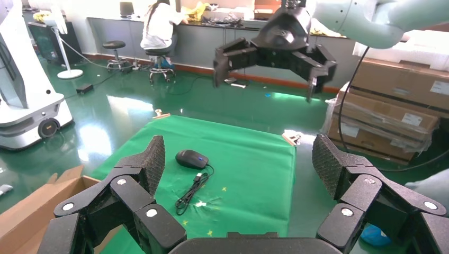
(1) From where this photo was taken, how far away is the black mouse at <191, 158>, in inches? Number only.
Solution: 29.4
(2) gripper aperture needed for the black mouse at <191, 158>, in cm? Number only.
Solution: 5.6
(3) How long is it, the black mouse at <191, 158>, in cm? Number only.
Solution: 10.8
